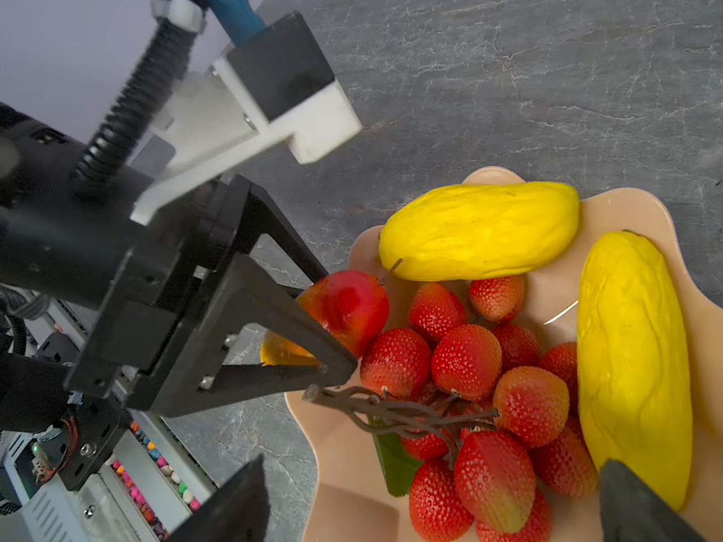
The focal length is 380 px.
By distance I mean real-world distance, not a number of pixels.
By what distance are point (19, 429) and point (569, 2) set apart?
0.664 m

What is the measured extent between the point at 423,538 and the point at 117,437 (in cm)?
33.2

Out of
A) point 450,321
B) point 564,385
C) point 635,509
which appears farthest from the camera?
point 450,321

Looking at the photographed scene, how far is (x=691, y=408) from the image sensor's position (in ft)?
0.485

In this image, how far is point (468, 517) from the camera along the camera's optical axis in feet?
0.623

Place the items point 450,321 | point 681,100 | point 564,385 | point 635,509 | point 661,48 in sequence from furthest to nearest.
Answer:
point 661,48, point 681,100, point 450,321, point 564,385, point 635,509

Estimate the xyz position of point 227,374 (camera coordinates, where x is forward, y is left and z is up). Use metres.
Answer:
(0.180, 0.055, -0.042)

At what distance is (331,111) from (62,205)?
9.9 cm

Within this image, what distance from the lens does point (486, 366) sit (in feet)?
0.612

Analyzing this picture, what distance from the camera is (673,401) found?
143mm

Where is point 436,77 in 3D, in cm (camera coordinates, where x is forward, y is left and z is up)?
(41.0, -8.4, 20.0)

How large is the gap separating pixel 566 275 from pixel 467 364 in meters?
0.099

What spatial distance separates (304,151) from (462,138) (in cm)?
24.7

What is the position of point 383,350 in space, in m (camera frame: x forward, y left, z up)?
(0.205, -0.013, -0.039)

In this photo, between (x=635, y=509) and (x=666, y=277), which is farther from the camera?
(x=666, y=277)

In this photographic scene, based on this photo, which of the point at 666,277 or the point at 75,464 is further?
the point at 75,464

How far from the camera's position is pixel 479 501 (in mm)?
161

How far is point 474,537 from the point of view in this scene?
20.0cm

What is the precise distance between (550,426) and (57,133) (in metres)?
0.236

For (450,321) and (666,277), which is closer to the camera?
(666,277)

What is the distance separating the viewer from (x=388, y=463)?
0.688ft

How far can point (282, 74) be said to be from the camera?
14.2 centimetres

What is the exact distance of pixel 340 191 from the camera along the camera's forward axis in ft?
1.336
